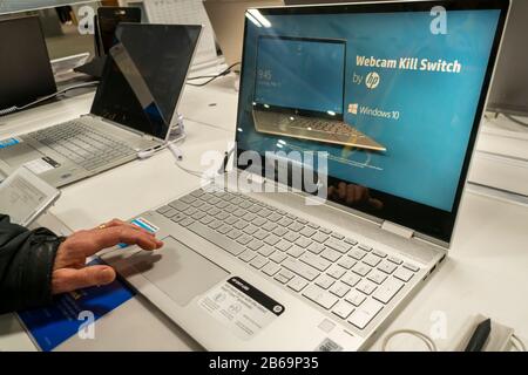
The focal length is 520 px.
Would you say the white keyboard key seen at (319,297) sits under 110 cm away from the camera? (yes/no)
yes
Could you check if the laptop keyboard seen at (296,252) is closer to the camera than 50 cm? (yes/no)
no
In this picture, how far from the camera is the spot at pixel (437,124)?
59.2 cm
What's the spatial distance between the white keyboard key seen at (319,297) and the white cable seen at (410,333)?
9.7 cm
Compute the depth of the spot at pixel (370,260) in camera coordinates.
59.6 cm
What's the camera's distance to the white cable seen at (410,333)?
52.6 cm
